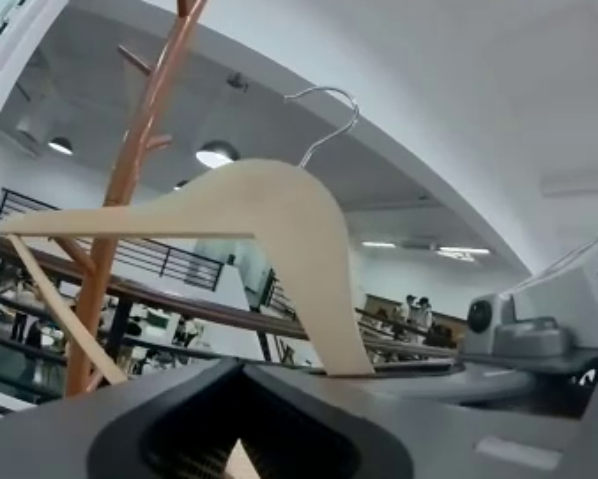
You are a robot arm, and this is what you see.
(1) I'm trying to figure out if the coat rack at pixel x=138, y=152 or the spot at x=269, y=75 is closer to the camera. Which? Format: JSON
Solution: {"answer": "coat rack at pixel x=138, y=152"}
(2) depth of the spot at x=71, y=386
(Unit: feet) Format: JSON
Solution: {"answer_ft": 0.9}
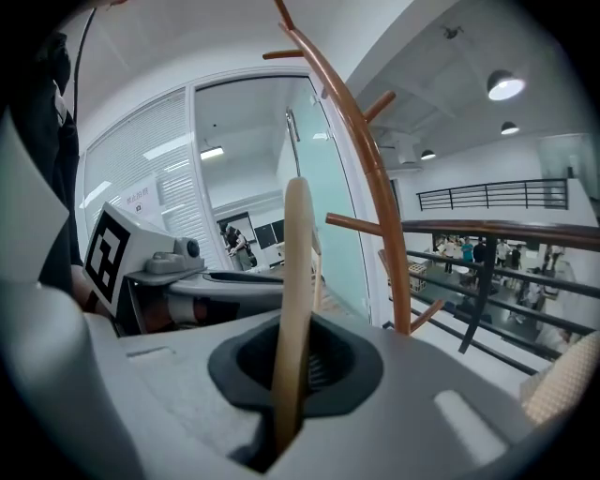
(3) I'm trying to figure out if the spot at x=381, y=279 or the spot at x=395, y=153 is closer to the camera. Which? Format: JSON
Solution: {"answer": "spot at x=381, y=279"}
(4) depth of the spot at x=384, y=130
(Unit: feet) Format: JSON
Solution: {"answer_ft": 11.2}
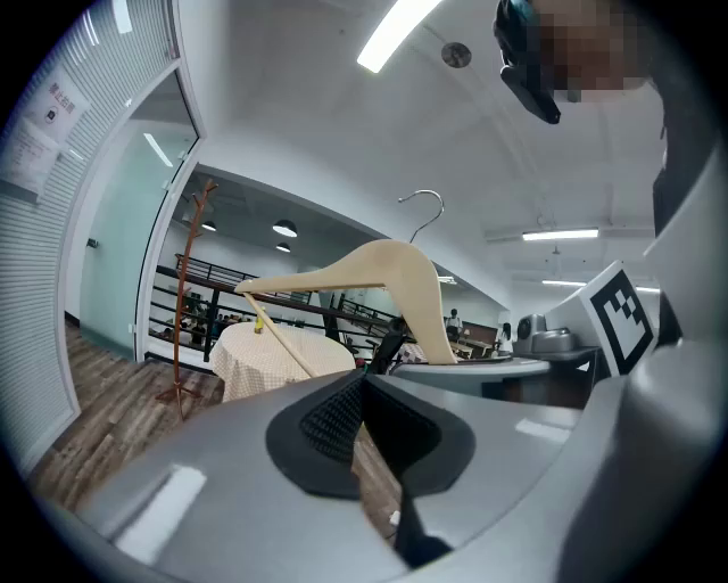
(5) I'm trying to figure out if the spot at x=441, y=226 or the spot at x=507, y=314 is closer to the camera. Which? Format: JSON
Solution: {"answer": "spot at x=441, y=226"}
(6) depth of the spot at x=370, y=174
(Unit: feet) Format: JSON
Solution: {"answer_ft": 7.5}
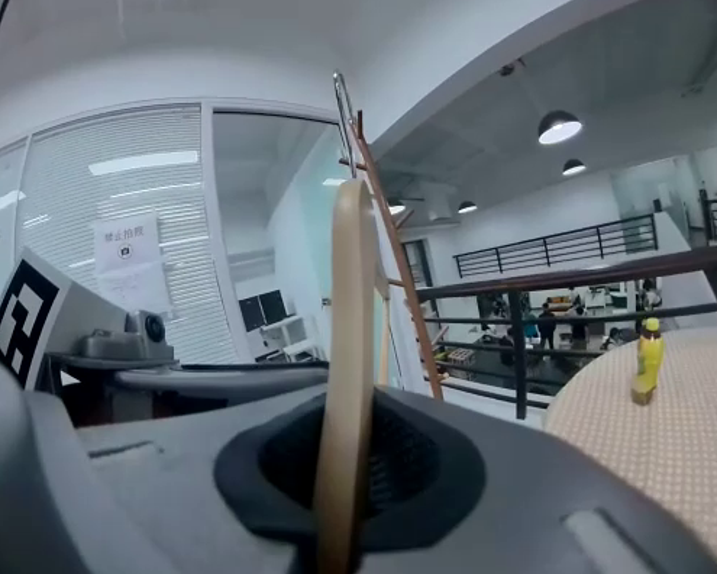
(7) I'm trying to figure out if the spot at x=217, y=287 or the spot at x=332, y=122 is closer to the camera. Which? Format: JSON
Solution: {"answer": "spot at x=217, y=287"}
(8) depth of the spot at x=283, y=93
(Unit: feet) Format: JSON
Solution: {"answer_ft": 3.8}
